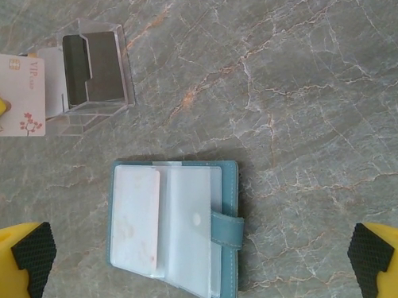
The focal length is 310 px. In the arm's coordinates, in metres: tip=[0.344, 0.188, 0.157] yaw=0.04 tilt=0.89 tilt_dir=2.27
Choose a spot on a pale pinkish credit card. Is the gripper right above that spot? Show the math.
Pale pinkish credit card: pixel (137, 218)
Going straight down, the gripper lands at: (330, 208)
Gap right in the image ~ -0.164 m
Gap up in the image ~ -0.014 m
Image right, in the arm's axes = (cos(yaw), sin(yaw)) = (cos(0.04), sin(0.04)) = (0.999, 0.040)
Image up, in the arm's axes = (-sin(yaw), cos(yaw)) = (-0.040, 0.999)
Move = gap right * image right + gap up * image up = -0.164 * (0.999, 0.040) + (-0.014) * (-0.040, 0.999) = (-0.163, -0.021) m
Goal = tip + move = (0.344, 0.188) + (-0.163, -0.021) = (0.181, 0.167) m
Length of the move = sqrt((-0.163)**2 + (-0.021)**2) = 0.164 m
Lined up (within 0.02 m)? 0.164 >= 0.02, so no
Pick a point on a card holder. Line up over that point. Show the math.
Card holder: pixel (173, 238)
Going straight down, the gripper lands at: (330, 208)
Gap right in the image ~ -0.122 m
Gap up in the image ~ -0.028 m
Image right, in the arm's axes = (cos(yaw), sin(yaw)) = (cos(0.04), sin(0.04)) = (0.999, 0.040)
Image up, in the arm's axes = (-sin(yaw), cos(yaw)) = (-0.040, 0.999)
Move = gap right * image right + gap up * image up = -0.122 * (0.999, 0.040) + (-0.028) * (-0.040, 0.999) = (-0.121, -0.033) m
Goal = tip + move = (0.344, 0.188) + (-0.121, -0.033) = (0.223, 0.155) m
Length of the move = sqrt((-0.121)**2 + (-0.033)**2) = 0.125 m
Lined up to begin with (within 0.02 m)? 0.125 >= 0.02, so no
